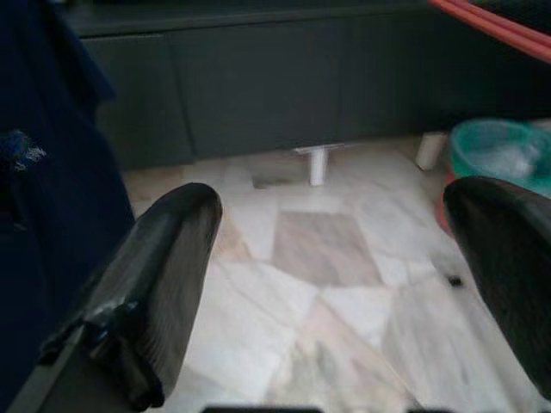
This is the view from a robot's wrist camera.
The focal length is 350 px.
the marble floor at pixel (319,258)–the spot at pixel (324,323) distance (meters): 0.179
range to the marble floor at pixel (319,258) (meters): 0.921
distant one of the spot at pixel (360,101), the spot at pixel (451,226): spot at pixel (360,101)
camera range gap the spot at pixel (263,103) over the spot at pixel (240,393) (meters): 0.111
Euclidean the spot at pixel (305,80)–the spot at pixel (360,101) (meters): 0.151
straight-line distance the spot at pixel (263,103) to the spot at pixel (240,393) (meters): 0.626
